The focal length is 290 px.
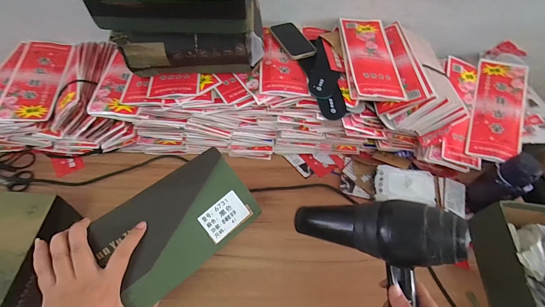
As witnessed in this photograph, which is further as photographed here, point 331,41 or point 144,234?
point 331,41

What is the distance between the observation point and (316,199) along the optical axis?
0.785 m

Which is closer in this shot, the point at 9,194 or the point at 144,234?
the point at 144,234

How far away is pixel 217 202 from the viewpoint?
42.1 cm

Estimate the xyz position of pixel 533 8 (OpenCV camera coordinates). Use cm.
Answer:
(114.4, -63.5, 126.9)

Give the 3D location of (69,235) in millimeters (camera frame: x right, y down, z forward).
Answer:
(-238, 96, 340)

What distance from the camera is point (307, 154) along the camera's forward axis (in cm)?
86.4

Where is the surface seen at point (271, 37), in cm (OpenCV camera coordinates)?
(-0.3, -32.4, 80.6)

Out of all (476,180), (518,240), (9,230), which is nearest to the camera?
(9,230)

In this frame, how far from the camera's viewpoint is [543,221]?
2.305ft

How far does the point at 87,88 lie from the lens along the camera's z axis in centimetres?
73.7

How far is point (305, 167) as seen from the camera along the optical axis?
839 mm

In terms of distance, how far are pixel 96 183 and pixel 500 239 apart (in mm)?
1006

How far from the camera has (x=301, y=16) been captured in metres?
0.828

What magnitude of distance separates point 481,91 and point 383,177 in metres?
0.358

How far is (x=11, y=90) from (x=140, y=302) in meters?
0.742

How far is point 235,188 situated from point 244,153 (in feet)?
1.308

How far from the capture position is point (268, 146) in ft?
2.706

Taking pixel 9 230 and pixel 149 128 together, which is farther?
pixel 149 128

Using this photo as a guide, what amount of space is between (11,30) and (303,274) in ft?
3.765

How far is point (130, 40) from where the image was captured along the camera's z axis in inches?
24.52

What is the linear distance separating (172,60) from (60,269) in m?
0.474

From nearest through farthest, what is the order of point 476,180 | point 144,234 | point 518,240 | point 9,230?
1. point 144,234
2. point 9,230
3. point 518,240
4. point 476,180
